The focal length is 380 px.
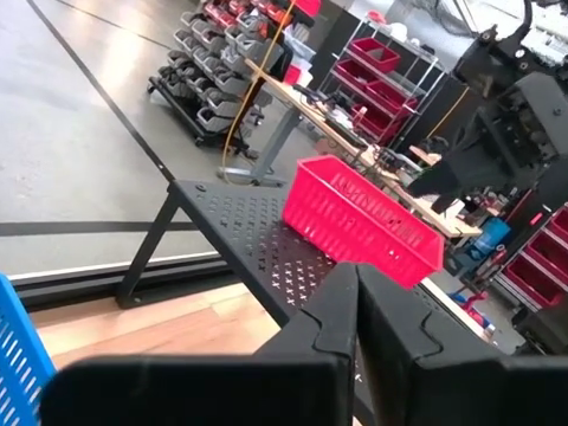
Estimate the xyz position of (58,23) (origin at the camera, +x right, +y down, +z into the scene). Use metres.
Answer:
(-1.964, -1.667, 3.557)

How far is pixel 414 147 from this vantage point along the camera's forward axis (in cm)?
409.9

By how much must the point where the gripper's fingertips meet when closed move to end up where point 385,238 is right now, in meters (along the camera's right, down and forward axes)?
(0.069, 0.002, 0.225)

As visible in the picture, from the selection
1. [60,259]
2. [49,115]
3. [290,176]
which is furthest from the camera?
[290,176]

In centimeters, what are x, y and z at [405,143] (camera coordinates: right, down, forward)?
(145.8, -83.0, 448.0)

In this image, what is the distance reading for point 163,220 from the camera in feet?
1.051

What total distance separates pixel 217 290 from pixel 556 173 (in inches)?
158.56

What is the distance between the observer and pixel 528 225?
3.522 metres

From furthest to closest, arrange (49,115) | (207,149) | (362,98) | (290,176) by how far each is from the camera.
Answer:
1. (362,98)
2. (290,176)
3. (207,149)
4. (49,115)

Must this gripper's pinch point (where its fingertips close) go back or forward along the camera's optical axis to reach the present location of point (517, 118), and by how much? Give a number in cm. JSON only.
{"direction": "forward", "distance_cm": 13.9}

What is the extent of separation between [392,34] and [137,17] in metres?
3.069

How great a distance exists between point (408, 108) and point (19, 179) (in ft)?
12.586

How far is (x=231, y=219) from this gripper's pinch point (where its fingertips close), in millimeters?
210

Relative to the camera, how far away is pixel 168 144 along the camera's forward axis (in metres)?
2.754

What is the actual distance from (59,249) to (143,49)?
3495 mm

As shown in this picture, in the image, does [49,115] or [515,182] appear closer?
[515,182]

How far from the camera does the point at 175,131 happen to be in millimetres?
2997

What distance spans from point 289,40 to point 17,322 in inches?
100.32

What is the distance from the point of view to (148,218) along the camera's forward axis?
1.939m

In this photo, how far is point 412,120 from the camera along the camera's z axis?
172.54 inches

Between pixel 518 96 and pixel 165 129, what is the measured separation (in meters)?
2.937

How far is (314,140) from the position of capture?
4.663 m

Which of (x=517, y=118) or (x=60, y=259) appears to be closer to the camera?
(x=517, y=118)

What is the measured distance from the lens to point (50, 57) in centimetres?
286.7

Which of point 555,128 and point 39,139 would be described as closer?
point 555,128

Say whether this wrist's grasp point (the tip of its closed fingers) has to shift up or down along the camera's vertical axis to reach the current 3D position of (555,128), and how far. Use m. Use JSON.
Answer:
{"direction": "up", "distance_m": 0.072}

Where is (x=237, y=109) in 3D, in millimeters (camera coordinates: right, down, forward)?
(-346, -787, 2968)
